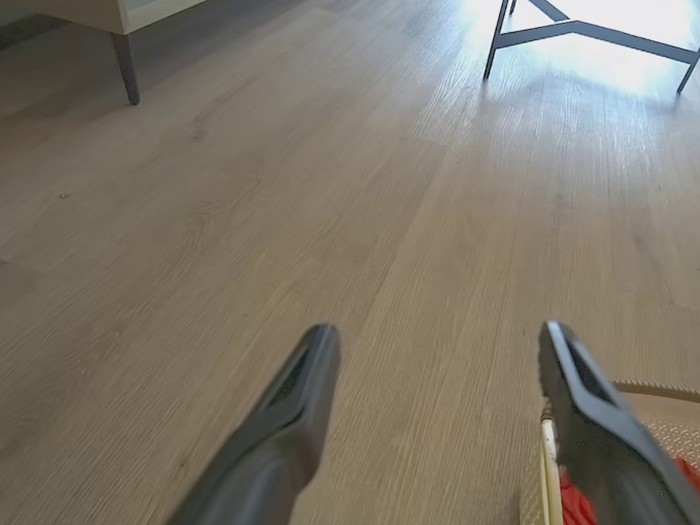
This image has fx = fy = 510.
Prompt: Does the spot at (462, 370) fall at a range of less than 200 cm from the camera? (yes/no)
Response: Yes.

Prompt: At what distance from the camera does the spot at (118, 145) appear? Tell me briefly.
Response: About 99.2 cm from the camera.

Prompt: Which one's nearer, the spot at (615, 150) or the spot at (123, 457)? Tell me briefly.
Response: It looks like the spot at (123, 457) is nearer.

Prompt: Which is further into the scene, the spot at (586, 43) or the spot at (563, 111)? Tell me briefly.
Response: That would be the spot at (586, 43).

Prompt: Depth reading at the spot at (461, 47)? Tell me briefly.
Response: Around 150.4 cm.

